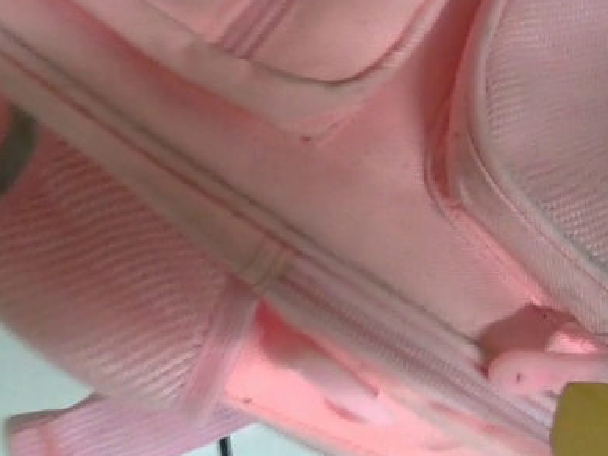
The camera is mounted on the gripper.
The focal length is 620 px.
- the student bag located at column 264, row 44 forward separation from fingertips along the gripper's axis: 7.3 cm
